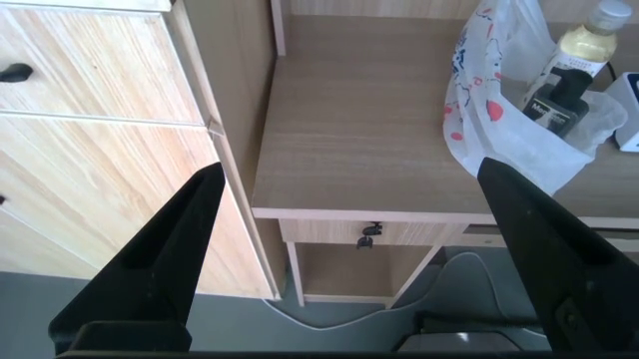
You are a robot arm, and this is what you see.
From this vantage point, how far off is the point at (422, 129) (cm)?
Around 52 cm.
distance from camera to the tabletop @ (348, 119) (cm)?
Looks like 53 cm.
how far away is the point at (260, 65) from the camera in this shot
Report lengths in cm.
Somewhere near 53 cm.
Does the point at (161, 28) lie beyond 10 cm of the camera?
yes
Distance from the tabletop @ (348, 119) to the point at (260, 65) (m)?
It's about 0.17 m.
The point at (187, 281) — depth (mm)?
98 mm or so.
